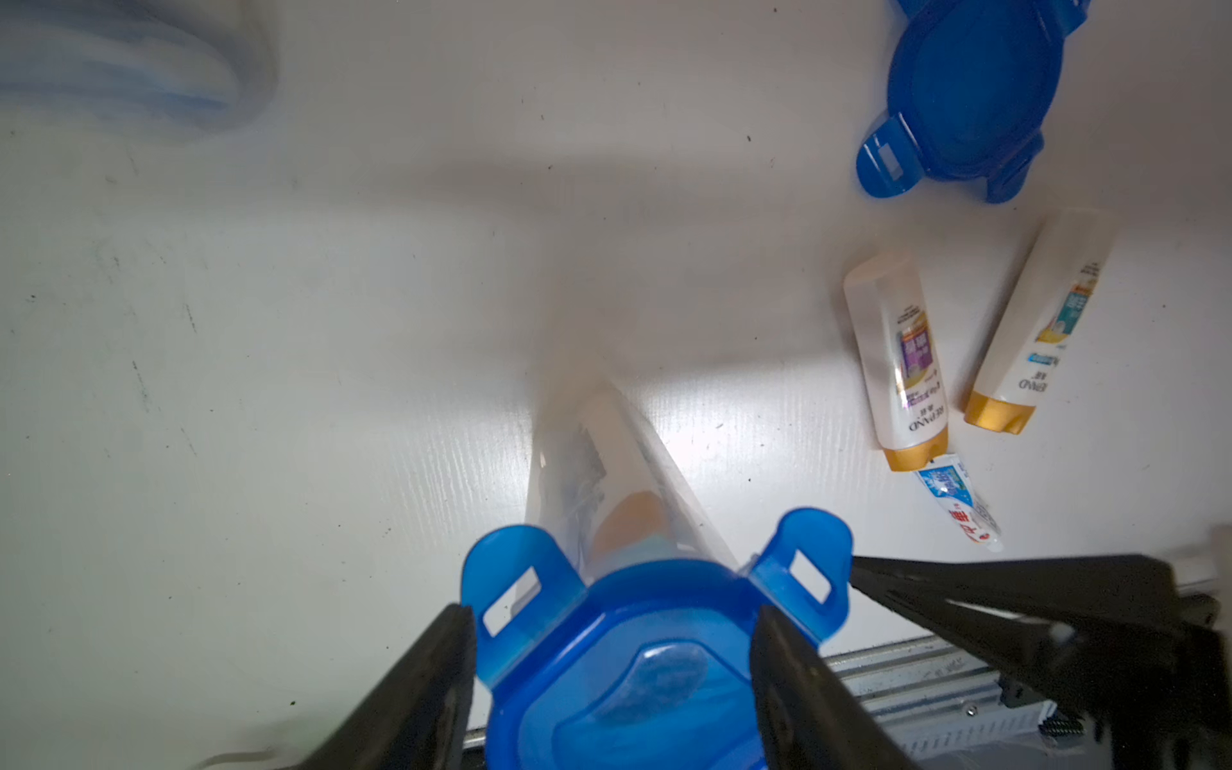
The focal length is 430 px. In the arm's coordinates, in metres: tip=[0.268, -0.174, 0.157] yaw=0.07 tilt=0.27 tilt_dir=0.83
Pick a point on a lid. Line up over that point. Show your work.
Lid: pixel (639, 654)
Spot straight below the gripper: (614, 627)
Gap right in the picture ≈ 0.006 m
Gap up in the picture ≈ -0.006 m
Picture right, in the arm's axes = (cos(yaw), sin(yaw)) = (cos(0.07), sin(0.07)) = (0.998, 0.070)
Picture up, in the arm's axes = (-sin(yaw), cos(yaw)) = (-0.070, 0.998)
Move = gap right * picture right + gap up * picture up = 0.006 * (0.998, 0.070) + (-0.006) * (-0.070, 0.998) = (0.006, -0.006) m
New position = tip + move = (0.268, -0.174) + (0.006, -0.006) = (0.274, -0.180) m
Length of the move = sqrt(0.006^2 + (-0.006)^2) = 0.008 m
Lined up before the move (within 0.02 m)? 0.008 < 0.02, so yes
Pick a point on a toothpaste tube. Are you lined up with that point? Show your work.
Toothpaste tube: pixel (959, 507)
Spot straight below the gripper: (614, 627)
Gap right in the picture ≈ 0.252 m
Gap up in the picture ≈ -0.075 m, ignoring height (the point only appears above the landing spot because of the viewpoint)
Picture right, in the arm's axes = (cos(yaw), sin(yaw)) = (cos(0.07), sin(0.07)) = (0.998, 0.070)
Picture up, in the arm's axes = (-sin(yaw), cos(yaw)) = (-0.070, 0.998)
Move = gap right * picture right + gap up * picture up = 0.252 * (0.998, 0.070) + (-0.075) * (-0.070, 0.998) = (0.257, -0.057) m
New position = tip + move = (0.268, -0.174) + (0.257, -0.057) = (0.525, -0.231) m
Length of the move = sqrt(0.257^2 + (-0.057)^2) = 0.263 m
Lined up (within 0.02 m)? 0.263 >= 0.02, so no
